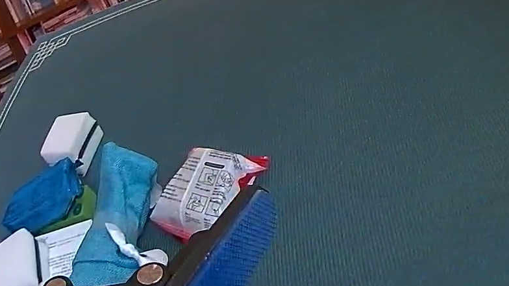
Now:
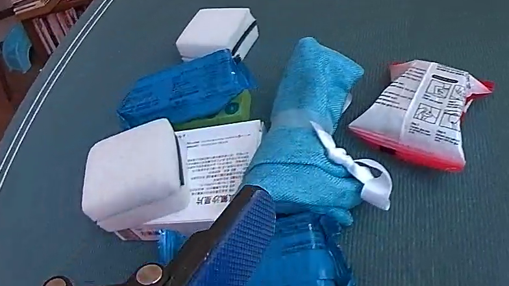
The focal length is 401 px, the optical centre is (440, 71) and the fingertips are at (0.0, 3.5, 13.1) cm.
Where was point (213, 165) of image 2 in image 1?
[64, 261]
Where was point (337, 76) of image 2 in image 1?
[135, 174]
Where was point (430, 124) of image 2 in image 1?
[198, 212]
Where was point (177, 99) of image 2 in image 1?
[35, 209]
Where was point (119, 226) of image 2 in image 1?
out of view
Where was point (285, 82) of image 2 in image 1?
[100, 185]
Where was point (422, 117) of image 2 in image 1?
[193, 206]
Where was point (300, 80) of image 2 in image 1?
[105, 183]
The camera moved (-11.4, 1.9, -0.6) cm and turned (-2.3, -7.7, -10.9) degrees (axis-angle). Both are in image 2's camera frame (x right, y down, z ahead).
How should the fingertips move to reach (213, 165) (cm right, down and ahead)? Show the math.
Match in image 1: (64, 261)
Lens distortion: too large to triangulate
Depth ≈ 18.7 cm
Right of the camera ≈ -12.2 cm
Down from the camera ≈ 5.0 cm
From the fingertips = (right, down, depth) - fingertips = (-12.2, 5.0, 18.7) - (0.0, 3.5, 13.1) = (-12.2, 1.5, 5.6) cm
Between the fingers? no
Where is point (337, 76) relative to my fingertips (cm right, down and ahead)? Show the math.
Match in image 1: (135, 174)
Lens distortion: too large to triangulate
Depth ≈ 22.3 cm
Right of the camera = (x - centre x) · depth / focal length = (337 - 440) · 22.3 / 401 = -5.7 cm
Down from the camera = (y - centre y) · depth / focal length = (76 - 71) · 22.3 / 401 = 0.3 cm
From the fingertips = (right, down, depth) - fingertips = (-5.7, 0.3, 22.3) - (0.0, 3.5, 13.1) = (-5.7, -3.2, 9.2) cm
Between the fingers? no
